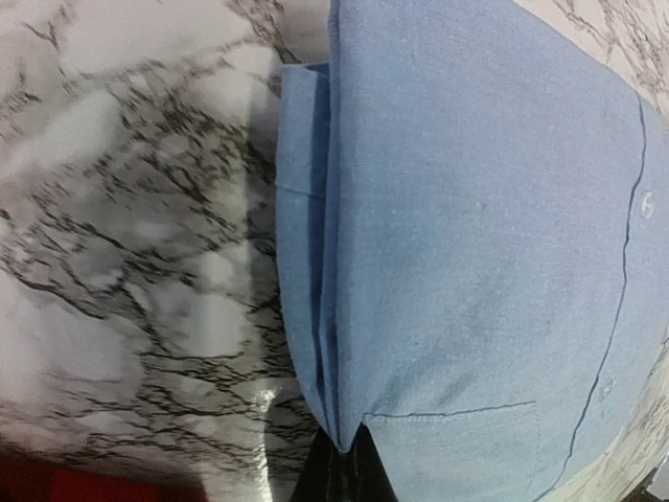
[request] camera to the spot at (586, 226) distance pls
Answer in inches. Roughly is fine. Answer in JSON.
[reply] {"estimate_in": 6}
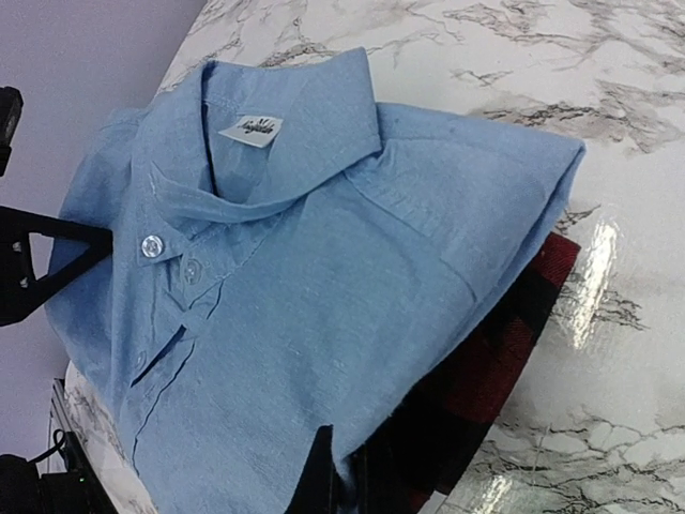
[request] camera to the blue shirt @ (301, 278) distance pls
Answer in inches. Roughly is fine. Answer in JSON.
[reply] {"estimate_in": 5}
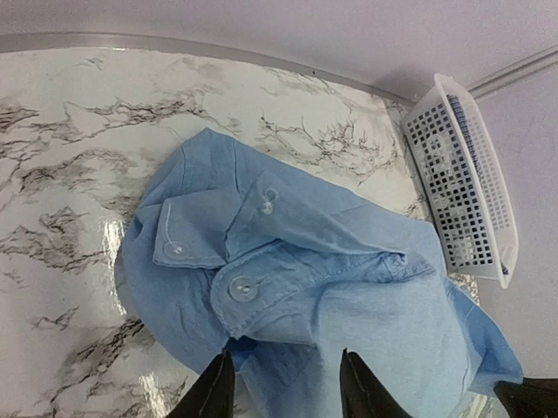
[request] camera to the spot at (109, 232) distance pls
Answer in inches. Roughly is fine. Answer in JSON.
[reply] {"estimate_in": 7}
